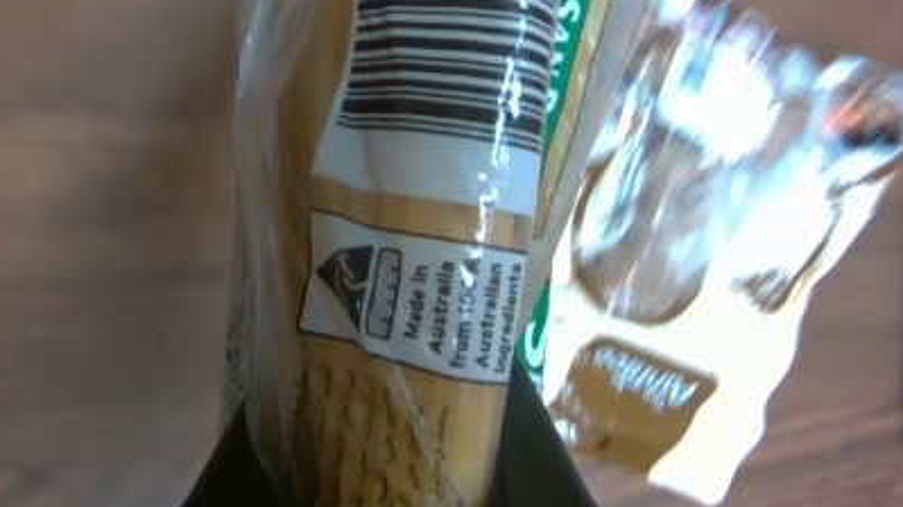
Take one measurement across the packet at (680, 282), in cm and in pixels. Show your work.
Physical span ≈ 22.7 cm
Edge pixels: (598, 455), (794, 47)
Apparent span = √((794 - 598)² + (455 - 47)²) = 453 px
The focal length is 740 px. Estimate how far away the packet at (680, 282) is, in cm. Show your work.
Distance = focal length · physical span / apparent span = 740 · 22.7 / 453 = 37.1 cm
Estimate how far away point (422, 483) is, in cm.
6.2
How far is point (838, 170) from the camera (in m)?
0.361
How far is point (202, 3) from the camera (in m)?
0.356
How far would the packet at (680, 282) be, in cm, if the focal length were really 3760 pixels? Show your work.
Distance = focal length · physical span / apparent span = 3760 · 22.7 / 453 = 188.4 cm
